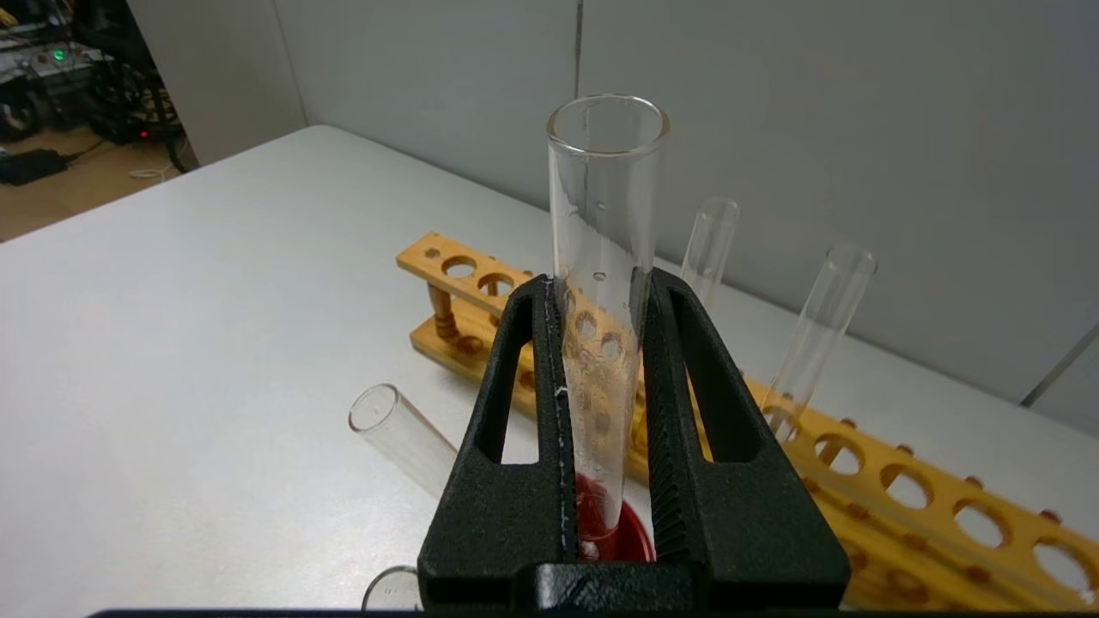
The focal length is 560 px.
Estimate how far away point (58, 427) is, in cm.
35.5
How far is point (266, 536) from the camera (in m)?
0.309
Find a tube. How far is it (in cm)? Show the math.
Location: (848, 269)
Endpoints: (795, 331), (831, 349)
Apparent size = √((831 - 795)² + (349 - 331)²) = 40 px
True size ≈ 1.5 cm
Depth = focal length · true size / apparent size = 560 · 1.5 / 40 = 21.0 cm
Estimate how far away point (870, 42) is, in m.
0.336
